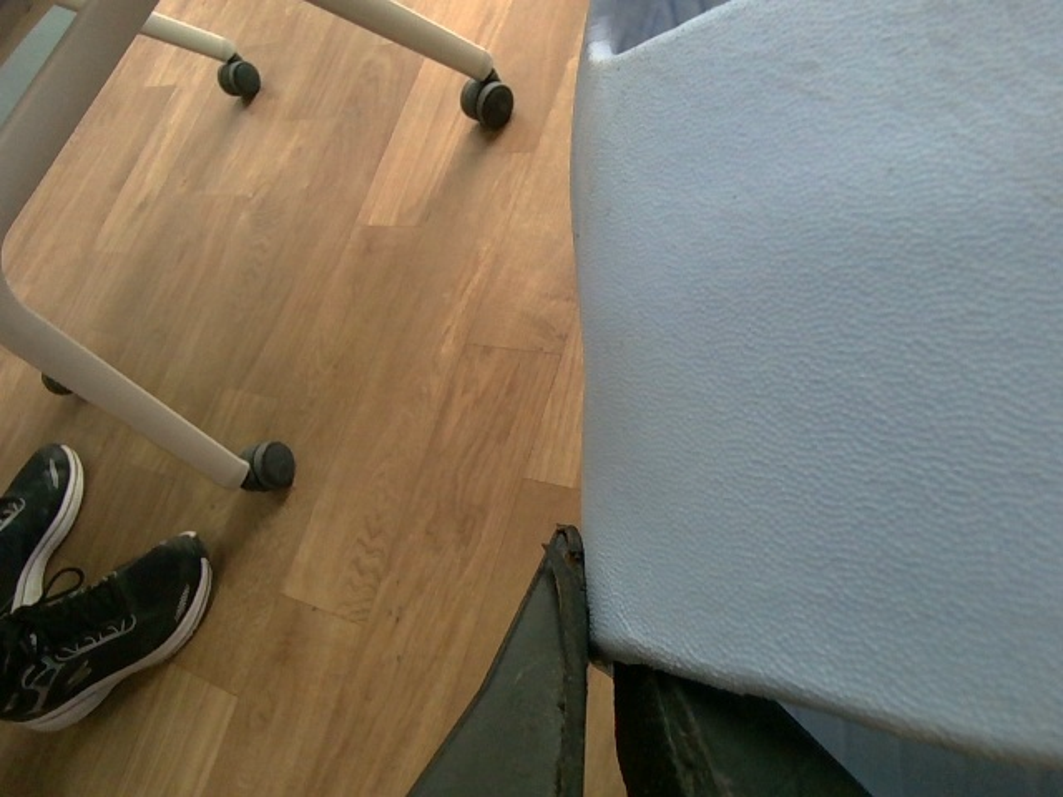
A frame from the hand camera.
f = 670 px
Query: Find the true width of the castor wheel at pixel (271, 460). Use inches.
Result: 1.9 inches, roughly.
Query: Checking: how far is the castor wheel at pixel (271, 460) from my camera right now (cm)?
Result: I'd estimate 68.4 centimeters.
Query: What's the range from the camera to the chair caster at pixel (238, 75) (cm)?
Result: Its depth is about 96.4 centimeters.
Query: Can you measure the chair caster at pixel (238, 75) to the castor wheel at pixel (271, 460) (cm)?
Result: Roughly 63.1 centimeters in a straight line.
